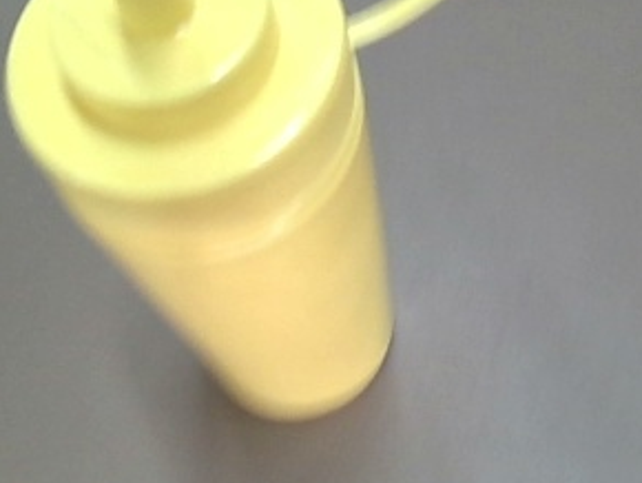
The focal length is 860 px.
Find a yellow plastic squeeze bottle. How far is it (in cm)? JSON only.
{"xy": [187, 107], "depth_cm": 13.4}
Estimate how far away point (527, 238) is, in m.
0.304
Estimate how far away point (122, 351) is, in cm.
29.9
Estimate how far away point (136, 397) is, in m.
0.291
